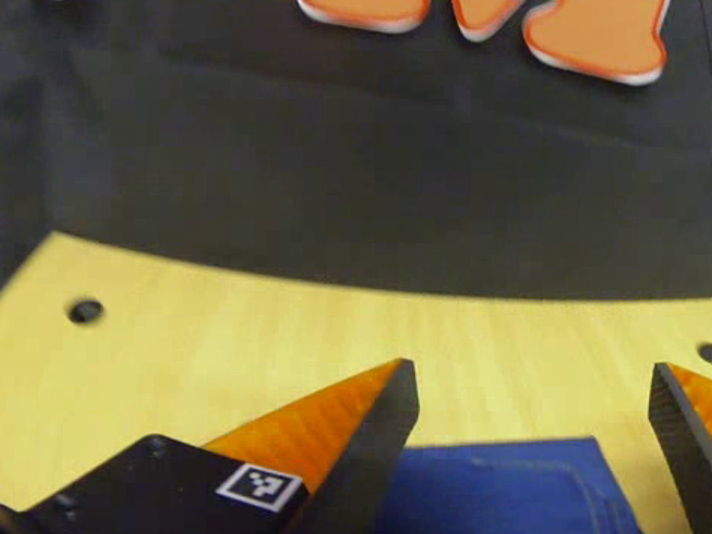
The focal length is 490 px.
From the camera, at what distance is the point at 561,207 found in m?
0.547

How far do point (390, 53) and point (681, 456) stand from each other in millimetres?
445

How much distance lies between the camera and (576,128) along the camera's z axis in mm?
459

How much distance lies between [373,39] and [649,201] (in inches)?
16.25

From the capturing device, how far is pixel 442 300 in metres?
0.703

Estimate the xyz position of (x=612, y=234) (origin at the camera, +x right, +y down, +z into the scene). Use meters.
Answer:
(0.339, -0.042, 0.574)

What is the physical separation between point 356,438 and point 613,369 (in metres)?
0.573

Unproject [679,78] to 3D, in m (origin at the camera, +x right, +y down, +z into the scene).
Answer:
(0.336, -0.225, 0.386)

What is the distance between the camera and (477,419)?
51.5cm

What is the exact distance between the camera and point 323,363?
0.586 meters

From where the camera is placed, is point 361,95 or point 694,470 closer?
point 694,470

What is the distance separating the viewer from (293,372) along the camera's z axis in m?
0.568

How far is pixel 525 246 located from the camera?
603 millimetres

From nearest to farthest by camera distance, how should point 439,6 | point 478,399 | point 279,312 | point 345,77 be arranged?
point 439,6
point 345,77
point 478,399
point 279,312

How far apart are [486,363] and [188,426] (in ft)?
1.239

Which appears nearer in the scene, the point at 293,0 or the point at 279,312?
the point at 293,0

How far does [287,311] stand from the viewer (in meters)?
0.663

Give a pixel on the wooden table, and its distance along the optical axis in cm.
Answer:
(213, 354), 57.6 cm
